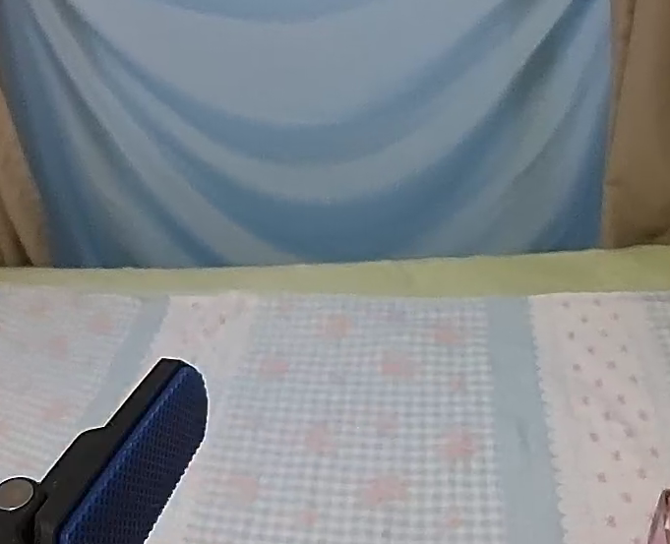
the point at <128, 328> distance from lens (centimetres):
97.8
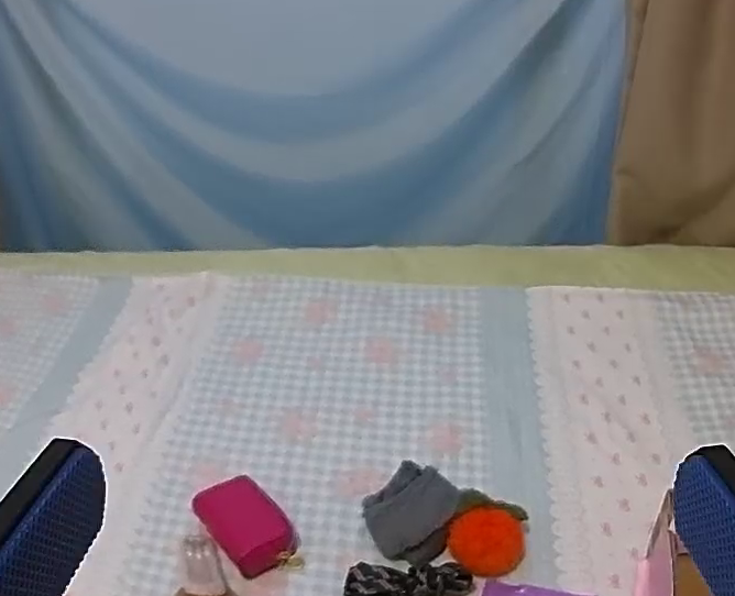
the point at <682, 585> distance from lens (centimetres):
54.0
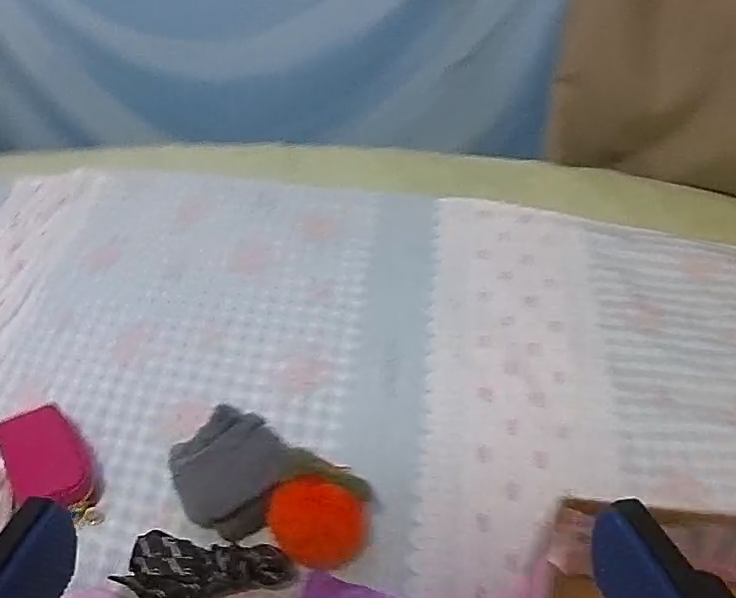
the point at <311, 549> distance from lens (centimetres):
37.7
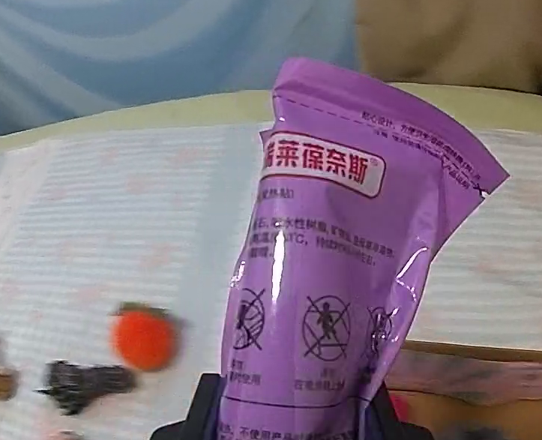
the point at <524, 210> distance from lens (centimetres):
50.6
